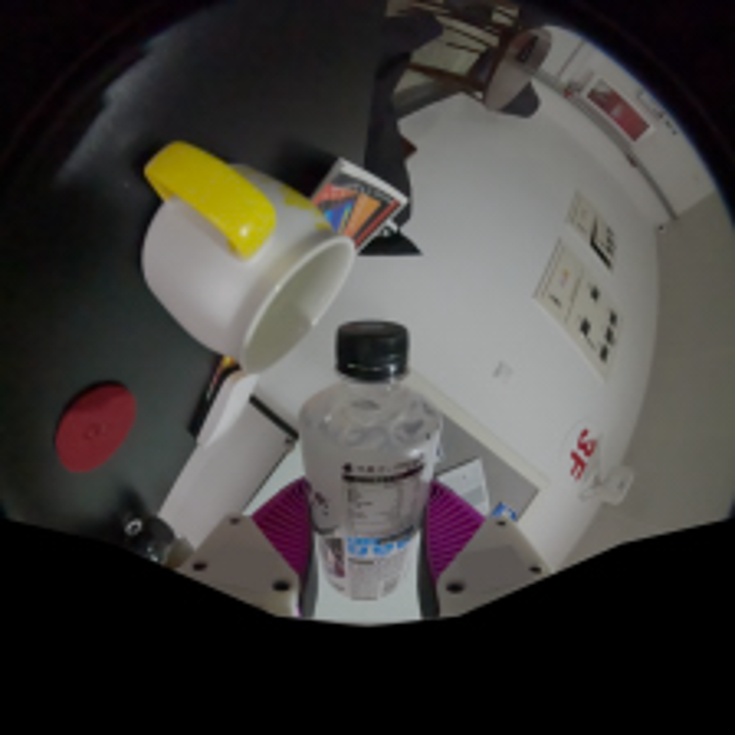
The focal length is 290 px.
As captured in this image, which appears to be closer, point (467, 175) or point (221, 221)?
point (221, 221)

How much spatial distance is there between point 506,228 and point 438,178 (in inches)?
18.01

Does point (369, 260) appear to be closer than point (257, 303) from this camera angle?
No

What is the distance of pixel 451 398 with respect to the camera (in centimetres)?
118.2

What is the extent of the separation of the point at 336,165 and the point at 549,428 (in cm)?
148.2

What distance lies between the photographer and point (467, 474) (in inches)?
44.87

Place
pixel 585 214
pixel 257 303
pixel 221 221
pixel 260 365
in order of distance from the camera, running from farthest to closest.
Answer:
pixel 585 214 > pixel 260 365 > pixel 257 303 > pixel 221 221

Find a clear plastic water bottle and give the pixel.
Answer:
[365, 461]

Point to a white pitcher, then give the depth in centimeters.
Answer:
(270,290), 9.6 centimeters

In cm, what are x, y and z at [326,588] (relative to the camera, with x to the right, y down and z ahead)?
(-12.7, 67.7, 66.7)

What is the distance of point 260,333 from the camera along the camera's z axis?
5.43 inches

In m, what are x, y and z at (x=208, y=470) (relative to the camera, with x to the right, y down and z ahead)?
(-0.683, 0.446, 1.031)

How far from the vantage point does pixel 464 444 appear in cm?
115.2

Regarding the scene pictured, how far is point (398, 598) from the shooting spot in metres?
0.714

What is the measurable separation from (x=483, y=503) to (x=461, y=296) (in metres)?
0.956

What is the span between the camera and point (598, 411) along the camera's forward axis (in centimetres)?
127.0

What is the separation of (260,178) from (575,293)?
5.834 feet

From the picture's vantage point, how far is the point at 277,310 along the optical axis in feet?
0.526

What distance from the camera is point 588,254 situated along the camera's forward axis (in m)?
1.364
